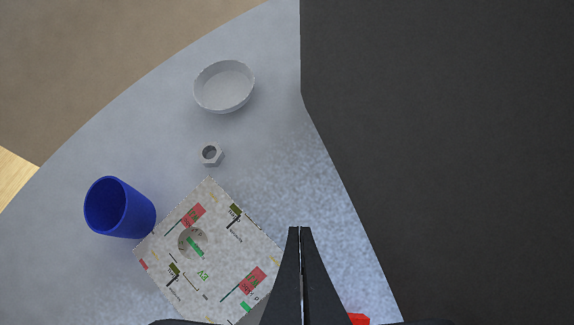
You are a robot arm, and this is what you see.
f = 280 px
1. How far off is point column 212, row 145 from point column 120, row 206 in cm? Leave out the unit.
10.0
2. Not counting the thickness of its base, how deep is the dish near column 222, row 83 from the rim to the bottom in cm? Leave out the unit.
1.2
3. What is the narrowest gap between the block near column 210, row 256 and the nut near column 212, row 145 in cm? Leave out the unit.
1.4
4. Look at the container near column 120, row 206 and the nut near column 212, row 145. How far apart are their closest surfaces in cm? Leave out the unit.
5.6
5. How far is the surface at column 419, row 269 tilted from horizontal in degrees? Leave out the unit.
90
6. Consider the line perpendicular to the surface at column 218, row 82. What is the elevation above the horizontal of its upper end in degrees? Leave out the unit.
90
